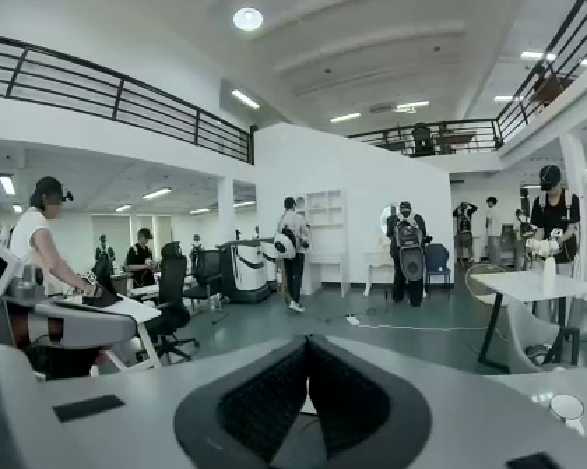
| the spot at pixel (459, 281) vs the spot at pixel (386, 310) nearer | The spot at pixel (386, 310). |
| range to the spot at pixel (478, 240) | 4.3 metres. |
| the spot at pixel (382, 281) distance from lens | 3.6 metres. |
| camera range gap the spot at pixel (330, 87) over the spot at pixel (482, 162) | 2.6 metres. |
